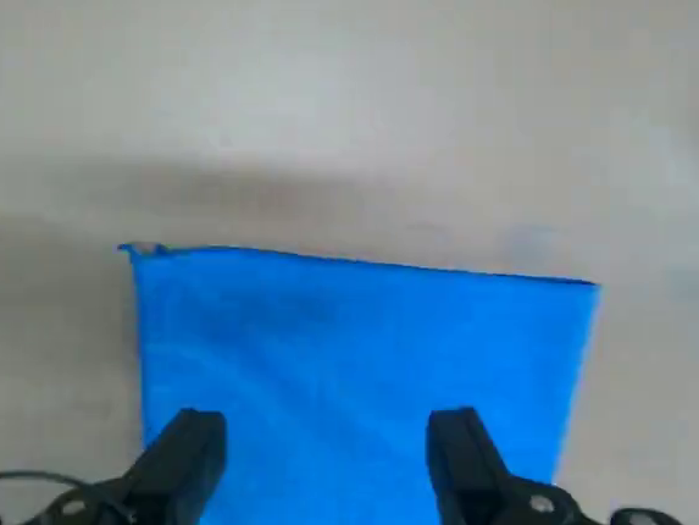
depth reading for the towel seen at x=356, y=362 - 0.39 m.
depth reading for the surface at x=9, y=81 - 0.31 m.
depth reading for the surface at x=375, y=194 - 0.37 m.
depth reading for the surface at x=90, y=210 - 0.34 m.
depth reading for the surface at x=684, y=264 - 0.42 m.
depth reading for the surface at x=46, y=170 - 0.33 m.
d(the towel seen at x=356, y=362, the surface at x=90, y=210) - 0.23 m.
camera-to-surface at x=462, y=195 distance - 0.38 m.
